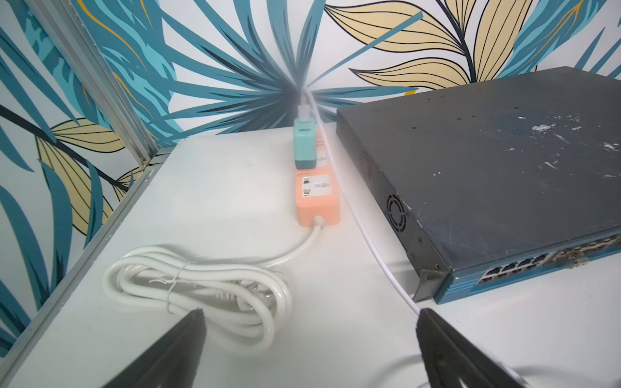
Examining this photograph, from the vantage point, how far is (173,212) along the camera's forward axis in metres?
0.29

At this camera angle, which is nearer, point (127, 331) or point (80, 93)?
point (127, 331)

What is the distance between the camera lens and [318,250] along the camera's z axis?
0.23 meters

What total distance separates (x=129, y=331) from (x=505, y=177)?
1.218ft

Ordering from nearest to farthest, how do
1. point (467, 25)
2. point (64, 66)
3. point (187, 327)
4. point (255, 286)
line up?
point (187, 327) < point (255, 286) < point (64, 66) < point (467, 25)

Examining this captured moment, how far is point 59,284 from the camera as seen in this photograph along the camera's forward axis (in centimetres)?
27.5

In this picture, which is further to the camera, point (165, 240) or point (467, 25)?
point (467, 25)

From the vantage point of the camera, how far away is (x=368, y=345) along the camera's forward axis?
16.6cm

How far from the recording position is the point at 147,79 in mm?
369

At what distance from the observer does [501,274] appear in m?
0.18

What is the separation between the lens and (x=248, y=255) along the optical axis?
0.23 m

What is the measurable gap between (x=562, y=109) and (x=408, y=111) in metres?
0.20

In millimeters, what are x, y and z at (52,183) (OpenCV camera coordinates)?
(-338, -13, 285)

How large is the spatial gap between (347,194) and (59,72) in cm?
43.6

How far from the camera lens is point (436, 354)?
82mm

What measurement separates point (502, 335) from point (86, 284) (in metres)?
0.38

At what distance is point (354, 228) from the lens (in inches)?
9.63

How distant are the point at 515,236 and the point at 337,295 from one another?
0.15m

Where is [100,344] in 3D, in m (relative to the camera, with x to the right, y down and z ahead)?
(-0.174, 0.117, 0.181)

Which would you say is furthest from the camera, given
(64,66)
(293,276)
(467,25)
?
(467,25)

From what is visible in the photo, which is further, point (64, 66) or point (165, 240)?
point (64, 66)

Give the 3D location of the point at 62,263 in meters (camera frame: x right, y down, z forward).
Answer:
(-0.325, 0.085, 0.286)

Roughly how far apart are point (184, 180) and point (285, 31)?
0.27 meters
